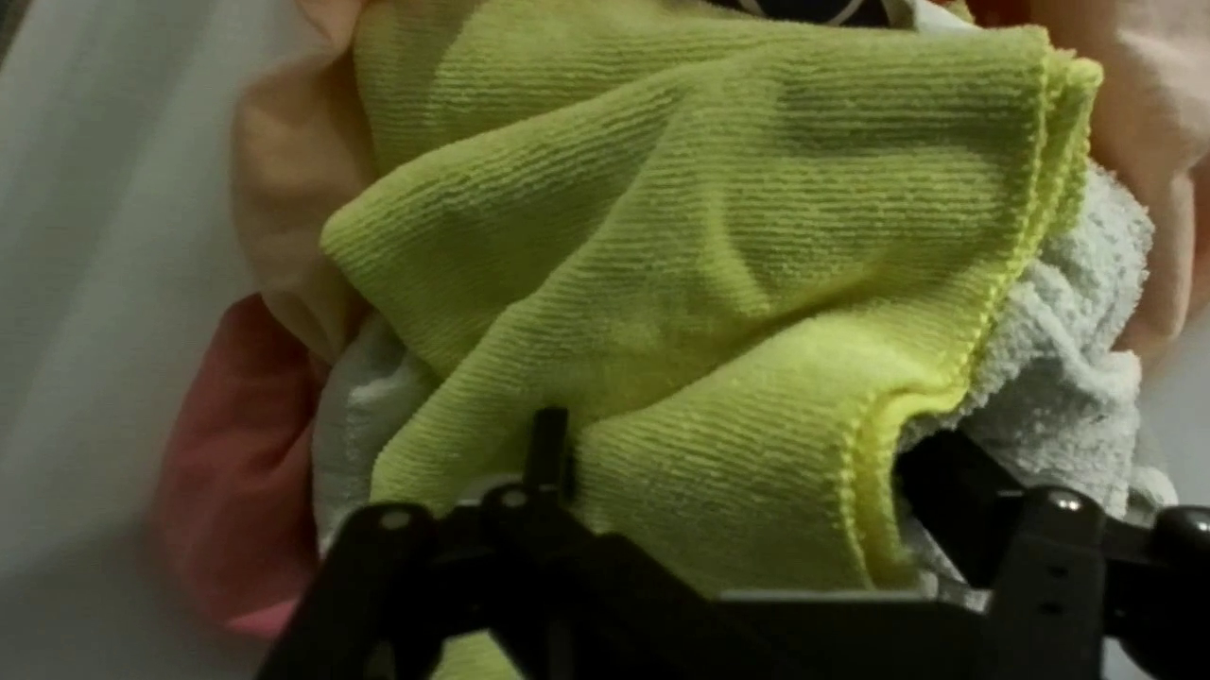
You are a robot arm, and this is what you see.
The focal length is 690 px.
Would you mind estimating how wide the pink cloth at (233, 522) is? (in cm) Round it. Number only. 4
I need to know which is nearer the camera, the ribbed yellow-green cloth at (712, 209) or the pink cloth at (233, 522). ribbed yellow-green cloth
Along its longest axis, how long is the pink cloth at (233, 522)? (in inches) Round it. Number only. 3
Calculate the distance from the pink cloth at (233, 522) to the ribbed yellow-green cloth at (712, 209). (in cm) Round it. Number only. 15
